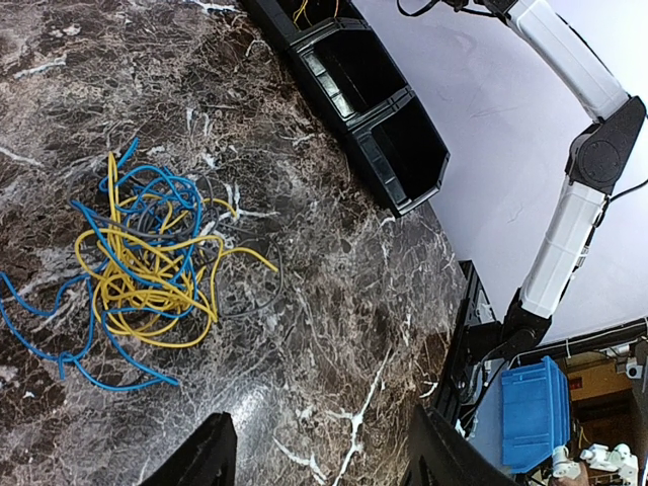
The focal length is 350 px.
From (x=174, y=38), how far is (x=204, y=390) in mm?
301

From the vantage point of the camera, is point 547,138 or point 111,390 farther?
point 547,138

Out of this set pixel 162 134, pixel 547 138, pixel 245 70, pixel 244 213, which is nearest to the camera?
pixel 162 134

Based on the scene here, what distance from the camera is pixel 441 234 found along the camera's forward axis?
595 millimetres

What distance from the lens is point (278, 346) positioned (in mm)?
260

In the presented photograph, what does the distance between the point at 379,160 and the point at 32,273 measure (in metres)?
0.357

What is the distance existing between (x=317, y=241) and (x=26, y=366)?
26.3cm

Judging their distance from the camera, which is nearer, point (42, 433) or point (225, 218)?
point (42, 433)

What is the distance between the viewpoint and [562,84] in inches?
17.52

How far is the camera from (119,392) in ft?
0.539

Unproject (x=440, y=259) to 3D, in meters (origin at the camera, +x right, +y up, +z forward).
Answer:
(0.209, -0.025, 0.554)

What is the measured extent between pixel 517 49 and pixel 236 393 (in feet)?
2.088

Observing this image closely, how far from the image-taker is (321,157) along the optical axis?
38.4cm

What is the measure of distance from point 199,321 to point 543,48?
1.512 feet

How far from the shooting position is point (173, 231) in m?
0.221

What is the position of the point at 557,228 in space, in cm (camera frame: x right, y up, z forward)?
(31.3, 2.1, 37.5)

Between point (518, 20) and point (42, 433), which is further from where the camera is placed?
point (518, 20)

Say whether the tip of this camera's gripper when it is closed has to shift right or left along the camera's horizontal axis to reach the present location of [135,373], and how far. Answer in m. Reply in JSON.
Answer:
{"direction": "left", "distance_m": 0.108}

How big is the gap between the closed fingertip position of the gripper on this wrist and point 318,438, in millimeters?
197

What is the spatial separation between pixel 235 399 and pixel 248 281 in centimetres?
8.8

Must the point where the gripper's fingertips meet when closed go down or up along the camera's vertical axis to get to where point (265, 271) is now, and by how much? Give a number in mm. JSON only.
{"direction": "up", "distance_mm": 32}

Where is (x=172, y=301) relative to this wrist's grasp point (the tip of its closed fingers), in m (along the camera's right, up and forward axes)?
(-0.090, 0.019, 0.106)

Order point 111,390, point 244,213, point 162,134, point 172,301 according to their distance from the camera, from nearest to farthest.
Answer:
point 111,390
point 172,301
point 162,134
point 244,213

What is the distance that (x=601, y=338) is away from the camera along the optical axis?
0.580m

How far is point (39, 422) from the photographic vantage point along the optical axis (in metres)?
0.124

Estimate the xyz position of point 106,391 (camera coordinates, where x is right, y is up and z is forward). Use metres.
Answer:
(-0.117, -0.082, 0.159)

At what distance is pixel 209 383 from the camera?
8.20 inches
